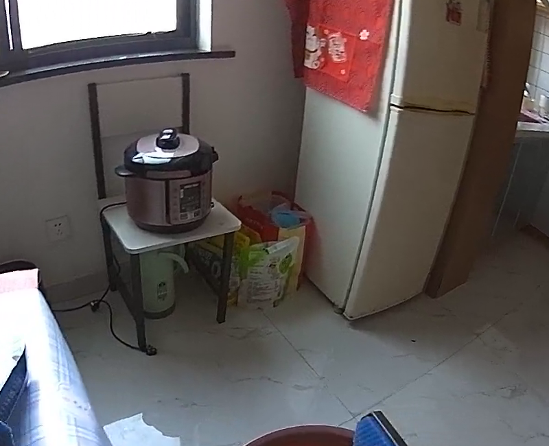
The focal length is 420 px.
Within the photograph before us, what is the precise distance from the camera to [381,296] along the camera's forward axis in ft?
5.511

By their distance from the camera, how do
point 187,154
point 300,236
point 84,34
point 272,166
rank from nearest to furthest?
point 187,154 < point 84,34 < point 300,236 < point 272,166

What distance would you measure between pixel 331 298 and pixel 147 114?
3.315ft

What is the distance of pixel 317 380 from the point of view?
4.532 feet

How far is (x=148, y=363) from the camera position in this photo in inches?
52.68

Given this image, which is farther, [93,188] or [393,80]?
[93,188]

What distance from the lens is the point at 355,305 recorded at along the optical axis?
5.285 ft

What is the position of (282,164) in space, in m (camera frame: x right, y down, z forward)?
(0.040, -0.261, 1.877)

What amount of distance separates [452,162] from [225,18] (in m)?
0.987

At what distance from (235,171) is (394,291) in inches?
32.69

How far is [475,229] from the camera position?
1.827 metres

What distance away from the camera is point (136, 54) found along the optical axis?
138.9cm

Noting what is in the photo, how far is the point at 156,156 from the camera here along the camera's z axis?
1157 millimetres

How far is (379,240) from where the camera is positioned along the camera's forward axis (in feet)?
4.876

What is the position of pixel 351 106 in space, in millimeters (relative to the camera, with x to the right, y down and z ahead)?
(271, -397, 1385)

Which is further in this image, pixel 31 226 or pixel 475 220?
pixel 475 220

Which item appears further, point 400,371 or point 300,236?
point 300,236

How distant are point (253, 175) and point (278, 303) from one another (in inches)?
21.67

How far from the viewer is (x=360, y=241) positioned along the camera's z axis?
1.511 m

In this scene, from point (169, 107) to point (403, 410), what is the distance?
1.345 m

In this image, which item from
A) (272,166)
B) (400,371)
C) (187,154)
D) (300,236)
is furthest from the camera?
(272,166)

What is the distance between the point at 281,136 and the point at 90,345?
1.154 meters

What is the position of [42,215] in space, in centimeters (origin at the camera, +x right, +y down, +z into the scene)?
(-82.2, -5.1, 135.6)
